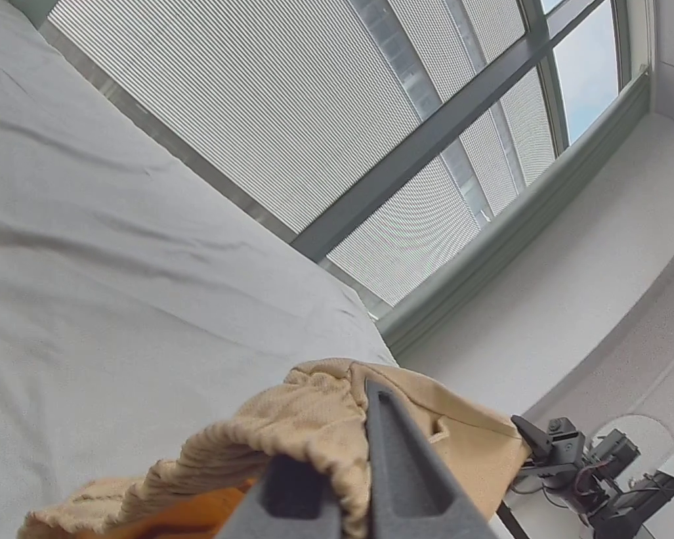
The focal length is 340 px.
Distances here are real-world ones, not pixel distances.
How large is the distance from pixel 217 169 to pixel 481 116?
126.7cm

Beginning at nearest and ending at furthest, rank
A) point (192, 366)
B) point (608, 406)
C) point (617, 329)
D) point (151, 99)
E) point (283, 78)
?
point (192, 366) → point (151, 99) → point (283, 78) → point (617, 329) → point (608, 406)

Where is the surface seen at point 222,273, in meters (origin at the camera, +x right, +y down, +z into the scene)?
(-0.266, 0.013, 0.777)

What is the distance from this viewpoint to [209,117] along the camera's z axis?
3.602 feet

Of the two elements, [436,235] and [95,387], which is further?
[436,235]

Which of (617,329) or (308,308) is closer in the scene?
(308,308)

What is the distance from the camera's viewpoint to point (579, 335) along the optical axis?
175.8 cm

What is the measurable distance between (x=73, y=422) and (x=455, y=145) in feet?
5.540

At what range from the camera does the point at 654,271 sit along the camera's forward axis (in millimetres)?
1597

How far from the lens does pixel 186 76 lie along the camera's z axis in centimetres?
96.9

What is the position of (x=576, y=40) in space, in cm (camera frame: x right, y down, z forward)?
(144.8, -130.9, 145.4)

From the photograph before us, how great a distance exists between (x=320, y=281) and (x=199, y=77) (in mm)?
912

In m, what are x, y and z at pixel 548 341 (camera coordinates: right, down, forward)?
(1.257, 0.468, 1.847)

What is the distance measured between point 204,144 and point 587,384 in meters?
2.791

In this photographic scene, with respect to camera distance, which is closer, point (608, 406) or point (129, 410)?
point (129, 410)

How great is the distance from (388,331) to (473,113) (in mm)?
1298

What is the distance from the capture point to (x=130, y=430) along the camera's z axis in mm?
344

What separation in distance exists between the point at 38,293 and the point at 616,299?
8.008 feet

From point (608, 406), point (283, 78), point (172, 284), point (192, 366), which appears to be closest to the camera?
point (192, 366)

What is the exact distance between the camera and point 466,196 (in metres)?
1.793

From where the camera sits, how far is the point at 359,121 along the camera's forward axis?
4.453 feet

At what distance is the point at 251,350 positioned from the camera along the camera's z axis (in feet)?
2.199

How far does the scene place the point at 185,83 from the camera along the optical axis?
985 millimetres
